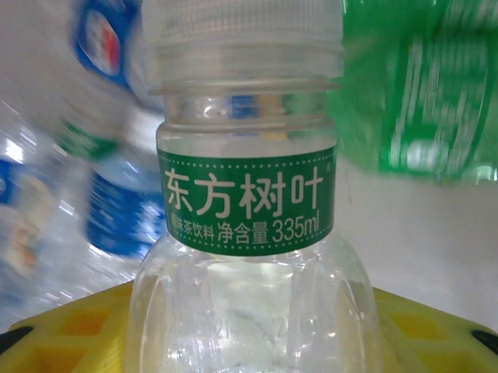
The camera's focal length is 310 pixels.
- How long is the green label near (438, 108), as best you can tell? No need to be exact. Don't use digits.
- Five centimetres
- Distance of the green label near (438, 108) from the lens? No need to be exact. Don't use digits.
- Eleven centimetres
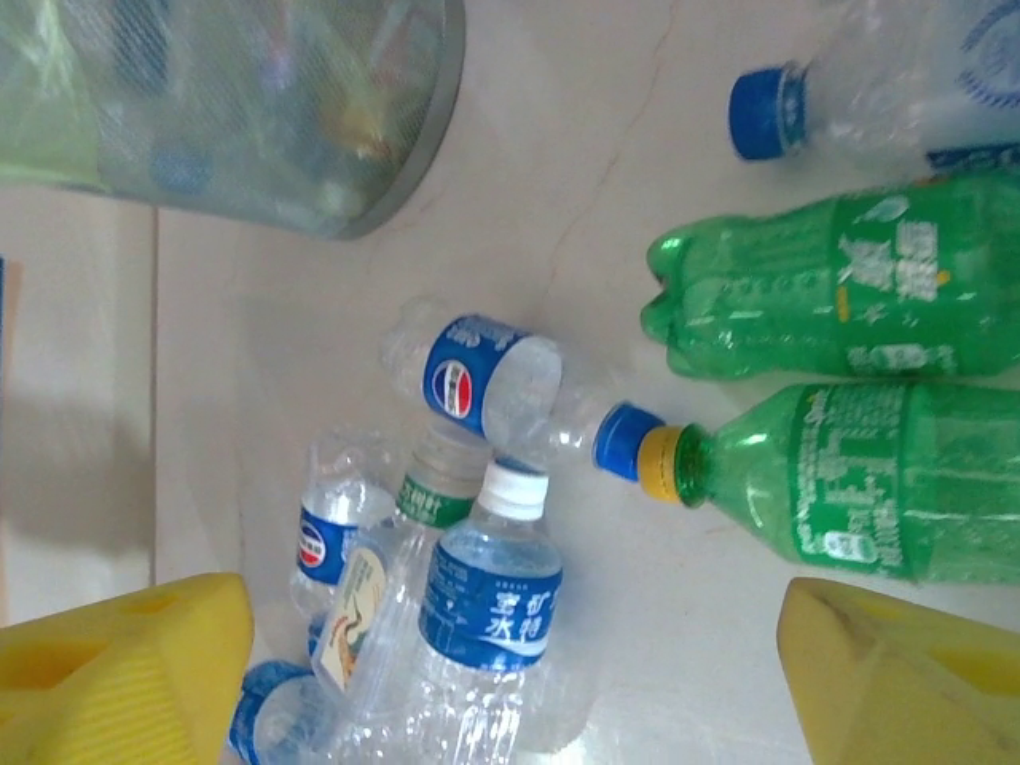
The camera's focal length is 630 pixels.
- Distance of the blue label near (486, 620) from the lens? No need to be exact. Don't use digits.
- Twenty-seven centimetres
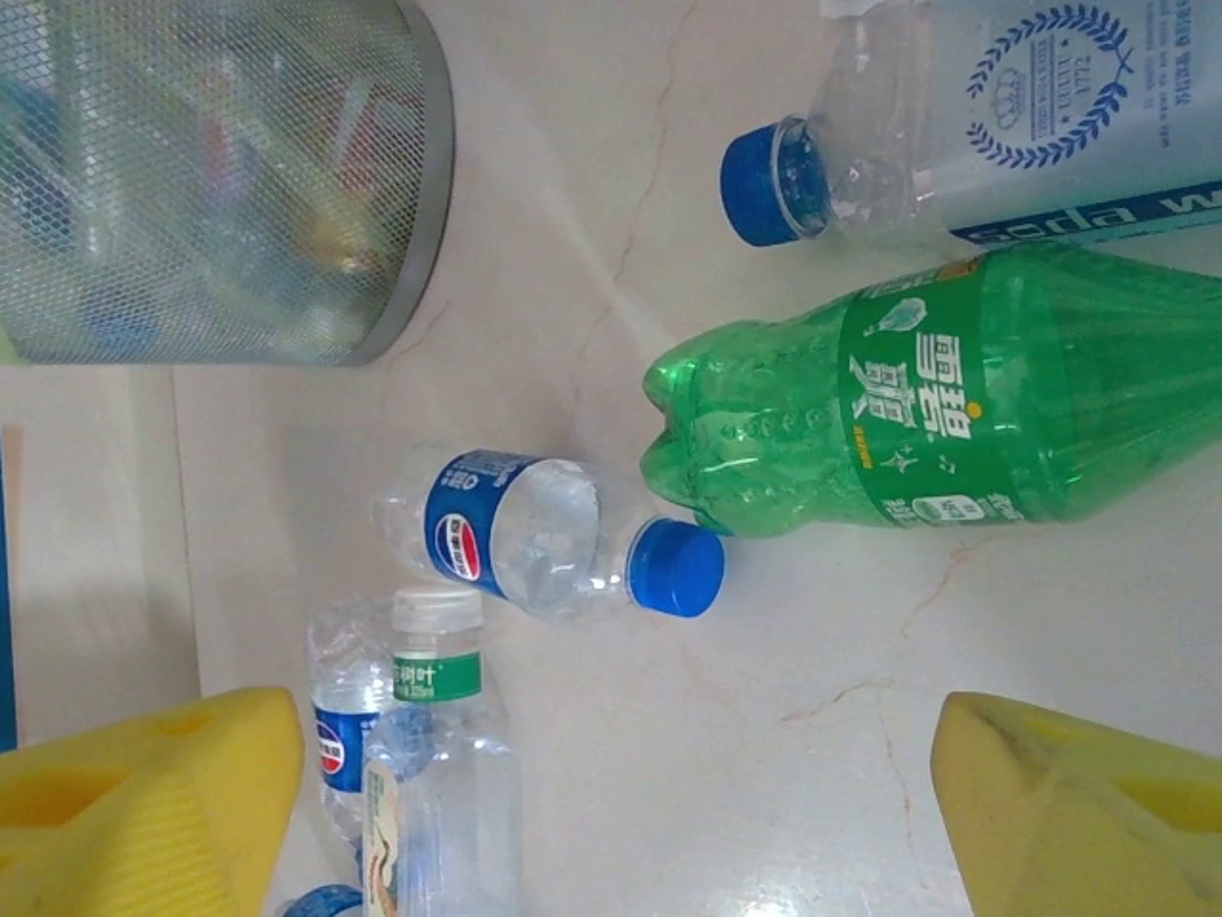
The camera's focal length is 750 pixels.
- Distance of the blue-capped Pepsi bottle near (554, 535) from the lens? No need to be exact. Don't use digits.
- Twenty-six centimetres
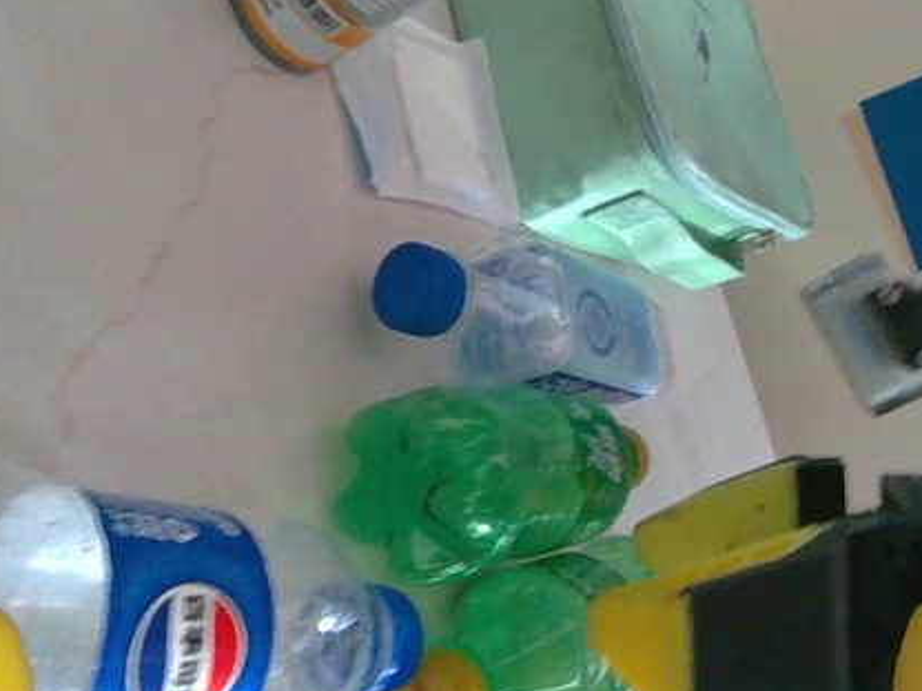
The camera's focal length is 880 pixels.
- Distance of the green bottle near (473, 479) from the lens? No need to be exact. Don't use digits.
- Twenty-six centimetres
